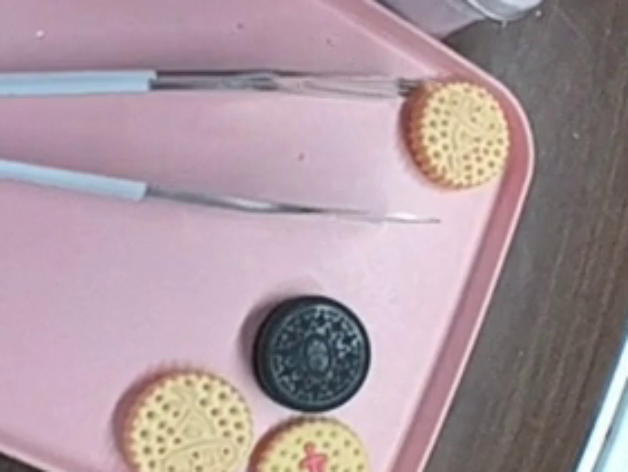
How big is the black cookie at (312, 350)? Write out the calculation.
True size ≈ 4.4 cm
Edge pixels: (312, 298), (312, 412)
Size in the image = 412 - 298 = 114 px
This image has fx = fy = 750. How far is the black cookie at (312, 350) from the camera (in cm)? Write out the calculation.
Distance from the camera = focal length * true size / size in the image = 750 * 4.4 / 114 = 28.9 cm
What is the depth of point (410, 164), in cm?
31.5
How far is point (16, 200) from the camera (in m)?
0.264
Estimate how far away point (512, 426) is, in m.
0.322
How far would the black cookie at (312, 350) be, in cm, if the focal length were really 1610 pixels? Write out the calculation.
Distance from the camera = focal length * true size / size in the image = 1610 * 4.4 / 114 = 62.1 cm
